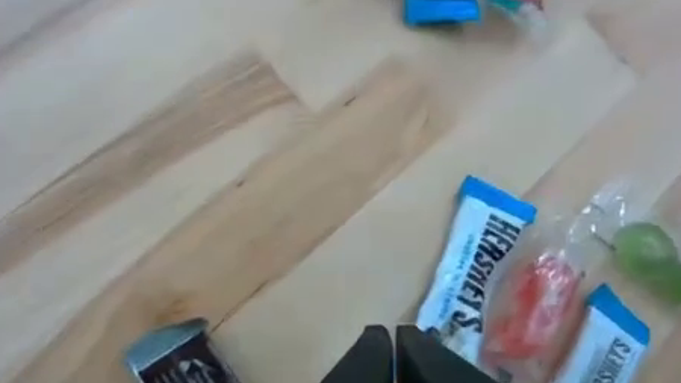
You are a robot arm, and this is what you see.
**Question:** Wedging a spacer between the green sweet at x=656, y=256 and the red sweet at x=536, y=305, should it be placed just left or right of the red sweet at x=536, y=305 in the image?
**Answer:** right

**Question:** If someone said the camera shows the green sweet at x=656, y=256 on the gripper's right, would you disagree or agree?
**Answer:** agree

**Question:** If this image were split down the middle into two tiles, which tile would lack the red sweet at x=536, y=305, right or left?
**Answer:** left

